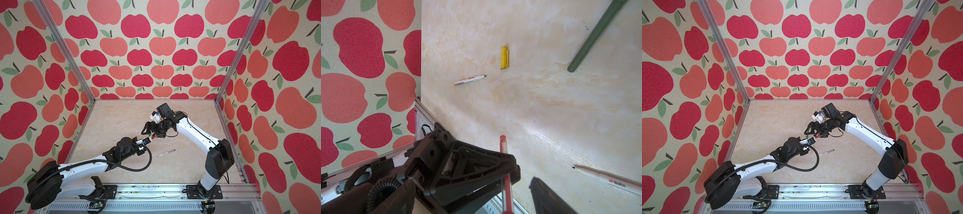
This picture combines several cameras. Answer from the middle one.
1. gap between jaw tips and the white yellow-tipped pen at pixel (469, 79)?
0.287 m
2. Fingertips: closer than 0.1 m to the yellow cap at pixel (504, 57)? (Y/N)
N
